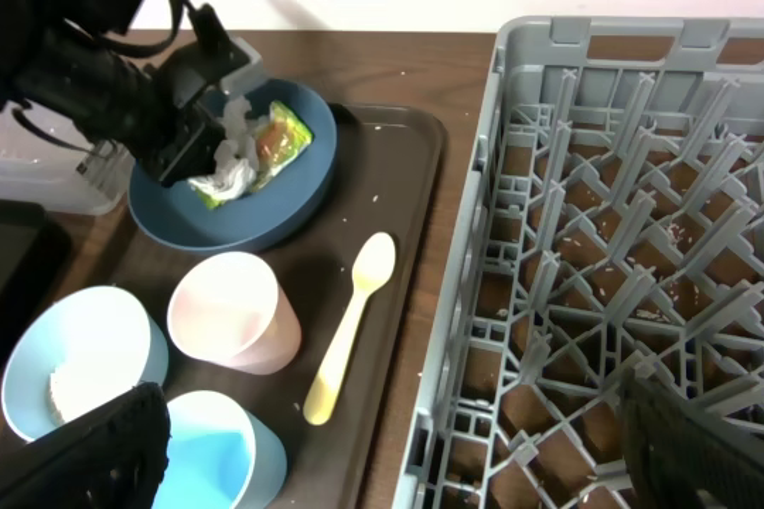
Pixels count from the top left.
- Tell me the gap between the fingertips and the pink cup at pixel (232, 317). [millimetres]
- 273 mm.
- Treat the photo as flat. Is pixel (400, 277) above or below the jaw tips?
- Above.
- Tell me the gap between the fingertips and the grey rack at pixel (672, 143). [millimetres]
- 399 mm.
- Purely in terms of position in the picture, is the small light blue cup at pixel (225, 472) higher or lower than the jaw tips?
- Lower.
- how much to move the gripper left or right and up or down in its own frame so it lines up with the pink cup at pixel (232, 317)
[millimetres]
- Left 114 mm, down 116 mm.
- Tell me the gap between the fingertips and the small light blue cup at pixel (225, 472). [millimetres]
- 287 mm.
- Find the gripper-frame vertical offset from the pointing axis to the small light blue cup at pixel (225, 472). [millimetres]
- Down 209 mm.
